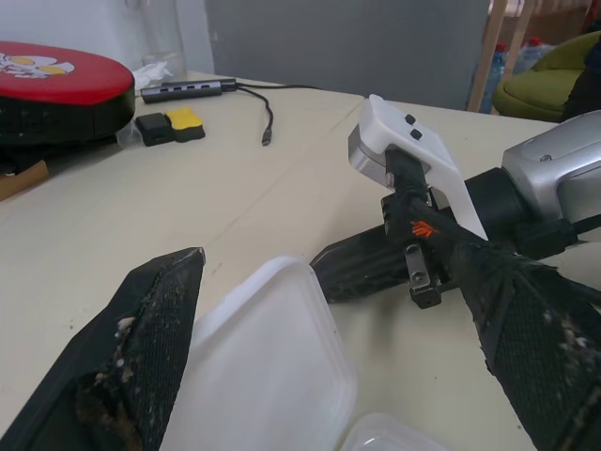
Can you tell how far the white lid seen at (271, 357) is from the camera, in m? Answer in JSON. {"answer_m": 0.139}
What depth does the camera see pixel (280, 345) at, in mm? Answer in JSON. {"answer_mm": 142}
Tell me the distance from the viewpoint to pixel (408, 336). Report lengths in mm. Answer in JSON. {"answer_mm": 219}
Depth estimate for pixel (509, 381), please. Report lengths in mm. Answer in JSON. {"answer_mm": 76}
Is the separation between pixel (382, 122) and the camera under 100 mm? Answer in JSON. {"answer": false}
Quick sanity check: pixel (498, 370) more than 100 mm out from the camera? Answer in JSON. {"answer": false}
